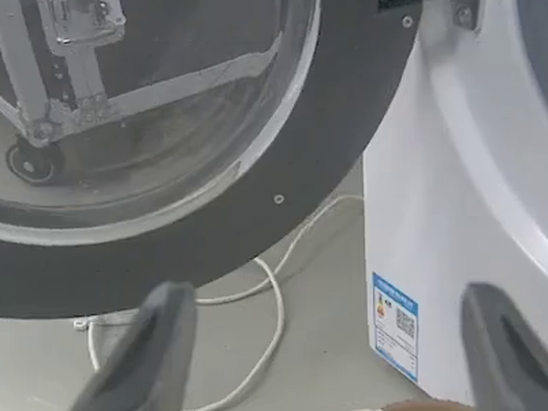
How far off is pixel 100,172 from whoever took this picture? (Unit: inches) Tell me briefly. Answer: The estimated depth of pixel 100,172 from the camera is 15.2 in.
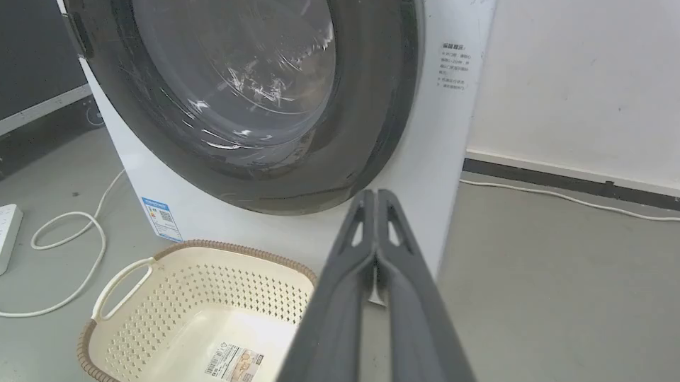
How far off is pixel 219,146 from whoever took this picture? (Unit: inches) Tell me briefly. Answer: The estimated depth of pixel 219,146 from the camera is 20.6 in.
